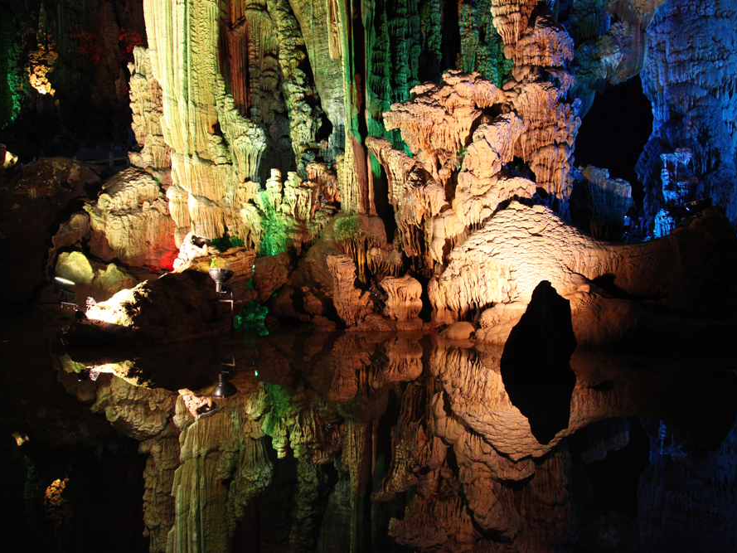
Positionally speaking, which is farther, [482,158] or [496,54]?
[496,54]

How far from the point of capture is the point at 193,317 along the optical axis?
23.3ft

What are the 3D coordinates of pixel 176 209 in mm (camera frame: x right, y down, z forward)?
(-3877, -1360, 10445)

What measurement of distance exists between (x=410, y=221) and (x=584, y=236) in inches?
105

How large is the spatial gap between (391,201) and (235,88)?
496 centimetres

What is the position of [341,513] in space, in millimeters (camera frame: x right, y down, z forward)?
(-110, 961, 2085)

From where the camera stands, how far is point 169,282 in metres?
7.25

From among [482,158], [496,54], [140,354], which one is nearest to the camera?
[140,354]

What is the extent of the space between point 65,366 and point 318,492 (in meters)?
3.89

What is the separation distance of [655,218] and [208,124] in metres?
9.72

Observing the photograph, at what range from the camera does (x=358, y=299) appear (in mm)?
7786

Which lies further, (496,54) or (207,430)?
(496,54)

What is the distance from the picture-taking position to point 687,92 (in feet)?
36.0

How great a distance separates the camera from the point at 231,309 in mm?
7465

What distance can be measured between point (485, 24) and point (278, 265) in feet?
18.3

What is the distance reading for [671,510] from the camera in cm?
202

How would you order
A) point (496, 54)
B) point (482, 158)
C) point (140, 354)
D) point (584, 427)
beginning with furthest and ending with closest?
point (496, 54), point (482, 158), point (140, 354), point (584, 427)

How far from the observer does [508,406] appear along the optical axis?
3.38 meters

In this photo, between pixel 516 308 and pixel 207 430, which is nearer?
pixel 207 430

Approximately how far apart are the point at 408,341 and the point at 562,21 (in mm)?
7540

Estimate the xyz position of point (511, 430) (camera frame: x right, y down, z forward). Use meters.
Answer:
(0.81, 0.87, 2.91)

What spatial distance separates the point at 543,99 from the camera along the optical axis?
733 centimetres

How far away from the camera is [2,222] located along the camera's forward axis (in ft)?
34.4
